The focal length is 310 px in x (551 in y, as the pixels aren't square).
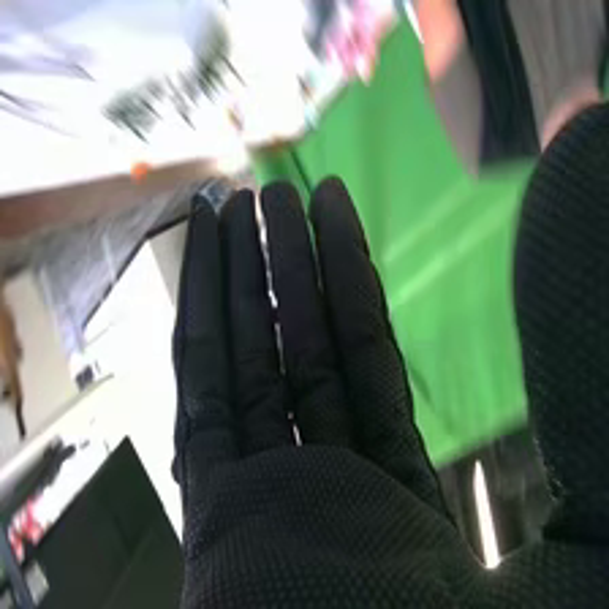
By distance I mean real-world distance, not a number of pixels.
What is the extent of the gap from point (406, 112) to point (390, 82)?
0.325 feet

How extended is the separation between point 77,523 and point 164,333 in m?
2.75

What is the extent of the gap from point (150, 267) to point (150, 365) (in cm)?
62.3

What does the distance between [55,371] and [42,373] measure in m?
0.08

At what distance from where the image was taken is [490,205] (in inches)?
48.14

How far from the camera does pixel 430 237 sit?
4.317 feet

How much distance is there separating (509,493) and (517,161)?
1.73 m

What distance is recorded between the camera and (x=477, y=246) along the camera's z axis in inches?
49.64

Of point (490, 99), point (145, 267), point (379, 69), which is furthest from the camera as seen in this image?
point (145, 267)

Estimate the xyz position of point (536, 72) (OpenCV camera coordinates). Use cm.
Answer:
(54.0, -30.5, 71.6)

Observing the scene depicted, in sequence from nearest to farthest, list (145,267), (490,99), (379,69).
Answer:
1. (490,99)
2. (379,69)
3. (145,267)

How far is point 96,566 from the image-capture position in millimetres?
688

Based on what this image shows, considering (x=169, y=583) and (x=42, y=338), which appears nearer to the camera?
(x=169, y=583)

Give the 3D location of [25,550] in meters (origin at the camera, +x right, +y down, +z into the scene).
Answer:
(-0.553, 0.274, 0.600)

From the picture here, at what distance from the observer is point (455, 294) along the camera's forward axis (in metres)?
1.31

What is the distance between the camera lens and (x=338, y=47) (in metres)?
0.32

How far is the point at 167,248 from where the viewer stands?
329.5cm

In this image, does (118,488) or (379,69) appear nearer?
(118,488)

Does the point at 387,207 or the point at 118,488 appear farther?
the point at 387,207

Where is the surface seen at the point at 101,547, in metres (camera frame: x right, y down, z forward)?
(-0.480, 0.322, 0.710)

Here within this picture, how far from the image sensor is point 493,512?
6.573 ft

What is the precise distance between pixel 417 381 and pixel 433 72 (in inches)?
33.74

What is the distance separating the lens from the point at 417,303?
4.453 feet
